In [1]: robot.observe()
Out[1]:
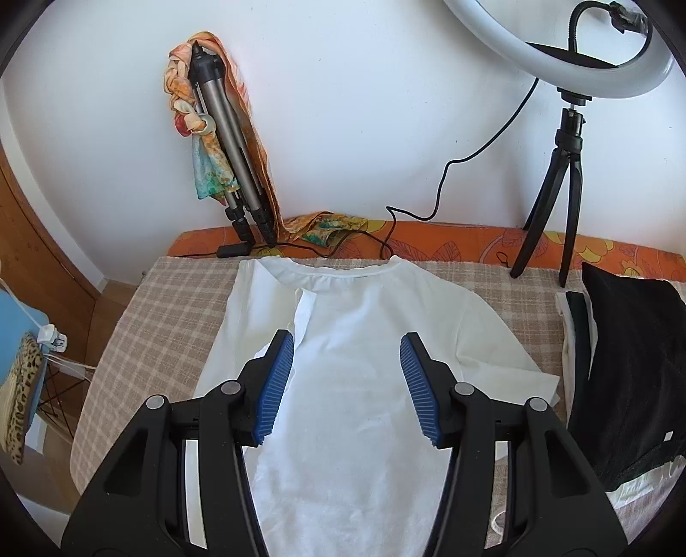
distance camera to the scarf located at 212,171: 299 mm
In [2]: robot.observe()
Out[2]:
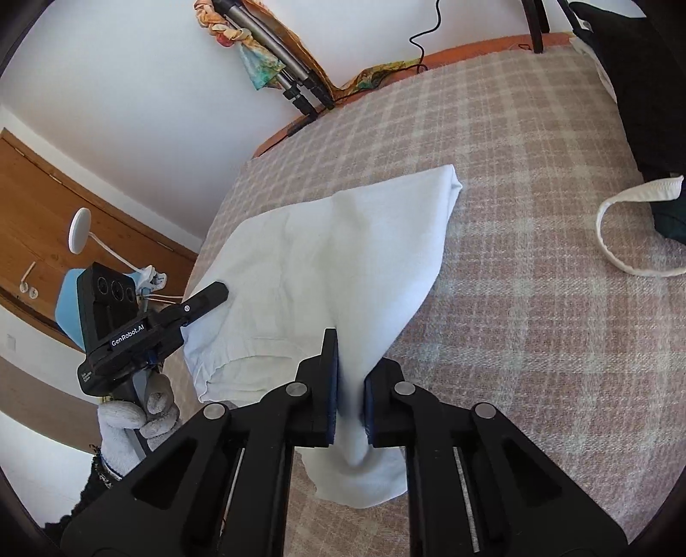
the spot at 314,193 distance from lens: 283 mm
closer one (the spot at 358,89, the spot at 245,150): the spot at 358,89
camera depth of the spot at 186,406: 295 mm
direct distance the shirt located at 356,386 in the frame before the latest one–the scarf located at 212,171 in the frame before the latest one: 308 mm
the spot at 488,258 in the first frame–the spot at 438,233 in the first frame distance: 79 mm
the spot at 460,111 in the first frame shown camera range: 229 mm
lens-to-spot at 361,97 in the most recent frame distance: 334 mm
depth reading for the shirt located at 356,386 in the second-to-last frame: 225 mm
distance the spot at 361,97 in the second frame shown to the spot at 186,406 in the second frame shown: 521 mm
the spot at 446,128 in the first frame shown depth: 250 mm
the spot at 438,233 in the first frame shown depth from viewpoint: 349 mm
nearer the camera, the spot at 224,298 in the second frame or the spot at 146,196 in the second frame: the spot at 224,298 in the second frame
